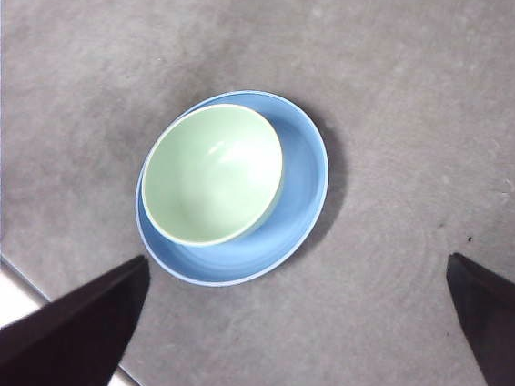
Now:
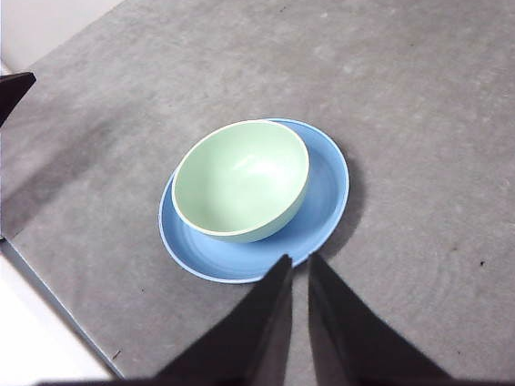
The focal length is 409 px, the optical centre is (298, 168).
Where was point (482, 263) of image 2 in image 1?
[470, 239]
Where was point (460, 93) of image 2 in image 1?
[445, 34]
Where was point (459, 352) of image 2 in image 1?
[448, 334]
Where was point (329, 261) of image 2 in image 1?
[316, 248]
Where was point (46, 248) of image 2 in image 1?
[34, 253]
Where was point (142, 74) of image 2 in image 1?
[90, 37]
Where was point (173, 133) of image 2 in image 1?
[136, 111]
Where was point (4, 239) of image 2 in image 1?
out of view
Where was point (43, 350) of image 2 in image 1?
hidden
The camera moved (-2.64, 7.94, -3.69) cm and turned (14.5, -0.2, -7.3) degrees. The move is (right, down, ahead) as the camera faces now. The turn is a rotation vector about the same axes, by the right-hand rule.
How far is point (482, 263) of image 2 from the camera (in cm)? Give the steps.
Same point in image 1: (470, 239)
Lens distortion: small
Without the rotation = (470, 239) rotated by (-14.5, 0.2, 7.3) degrees = (469, 377)
Shift in y = 377 − 263 = 114 px
Pixels from centre = 377 − 168 = 209 px
Depth = (focal length × move down − pixels from centre × move ahead) ÷ shift = (409 × 7.94 − 209 × (-3.69)) ÷ 114 = (3247.46 − (-771.21)) ÷ 114 = 4018.67 ÷ 114 = 35.3 cm
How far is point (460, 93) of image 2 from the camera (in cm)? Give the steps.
Same point in image 1: (445, 34)
Lens distortion: small
Without the rotation = (445, 34) rotated by (-14.5, 0.2, 7.3) degrees = (449, 160)
Shift in y = 160 − 93 = 67 px
Pixels from centre = 160 − 168 = -8 px
Depth = (focal length × move down − pixels from centre × move ahead) ÷ shift = (409 × 7.94 − (-8) × (-3.69)) ÷ 67 = (3247.46 − 29.52) ÷ 67 = 3217.94 ÷ 67 = 48.0 cm
